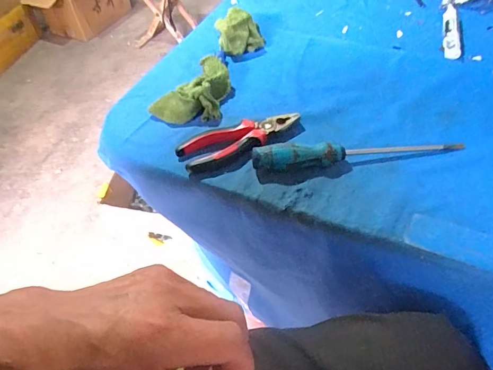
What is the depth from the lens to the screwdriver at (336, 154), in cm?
46.5
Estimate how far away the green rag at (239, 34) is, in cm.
65.9
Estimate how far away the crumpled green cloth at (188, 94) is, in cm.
57.9
